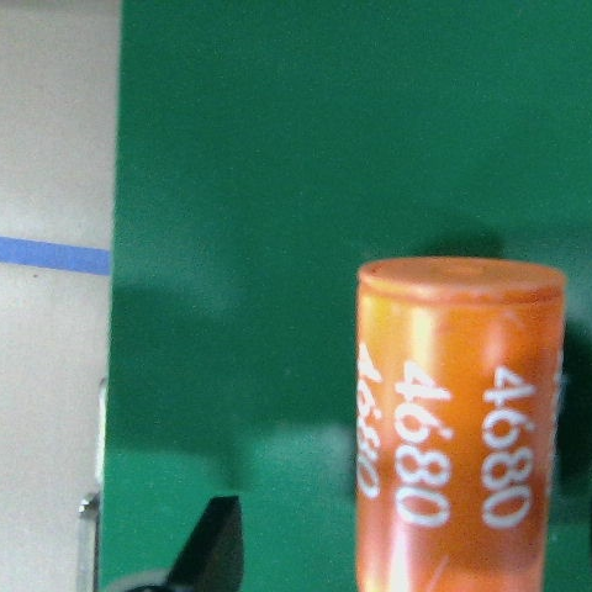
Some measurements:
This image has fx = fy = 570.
gripper lateral delta to the orange cylinder	5 millimetres right
